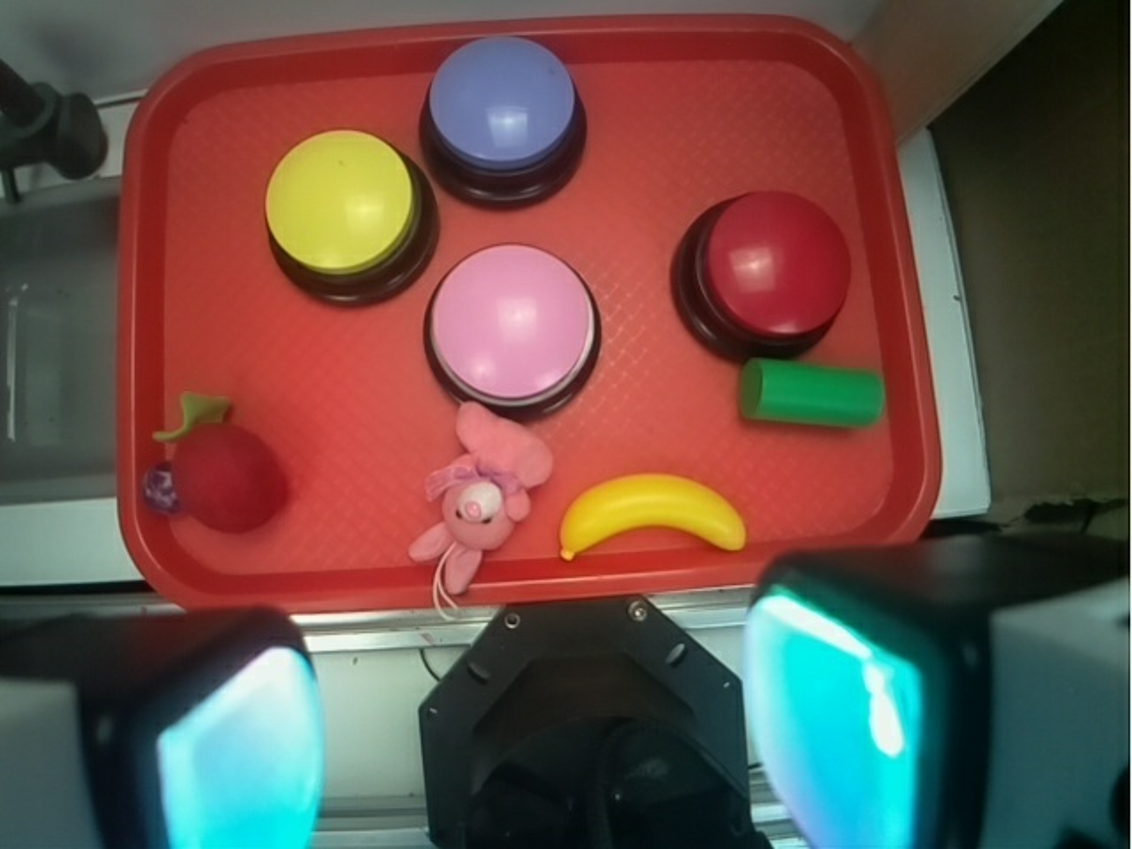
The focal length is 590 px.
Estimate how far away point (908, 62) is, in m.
0.31
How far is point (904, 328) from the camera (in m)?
0.31
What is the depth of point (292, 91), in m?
0.34
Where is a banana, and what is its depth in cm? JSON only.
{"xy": [619, 504], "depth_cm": 29.3}
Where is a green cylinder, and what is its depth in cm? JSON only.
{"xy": [800, 393], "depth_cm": 29.5}
